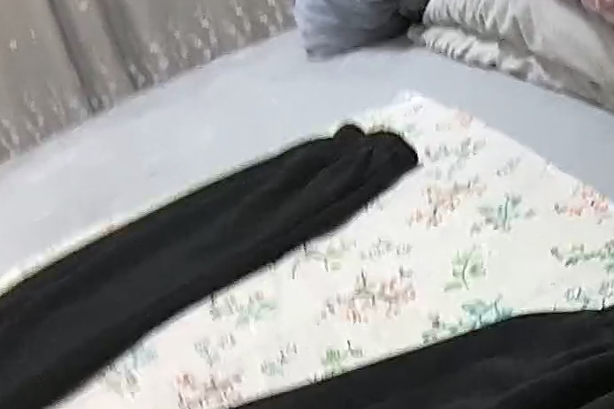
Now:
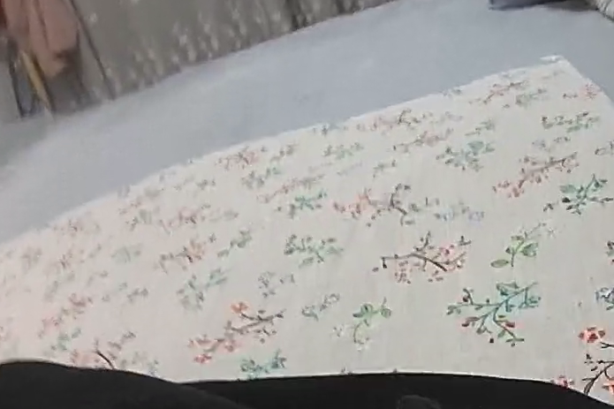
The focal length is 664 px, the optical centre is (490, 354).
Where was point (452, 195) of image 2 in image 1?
[368, 235]
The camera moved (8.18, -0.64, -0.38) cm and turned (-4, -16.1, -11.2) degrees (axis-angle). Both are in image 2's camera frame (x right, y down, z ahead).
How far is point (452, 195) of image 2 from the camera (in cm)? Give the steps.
In image 1: (368, 235)
Lens distortion: small
Without the rotation = (368, 235) rotated by (4, 16.1, 11.2) degrees = (585, 184)
Shift in x = 585 − 452 = 133 px
Pixels from centre = 585 − 490 = 95 px
Depth = (focal length × move right − pixels from centre × move ahead) / shift = (664 × 8.18 − 95 × (-0.38)) / 133 = (5431.52 − (-36.1)) / 133 = 5467.62 / 133 = 41.1 cm
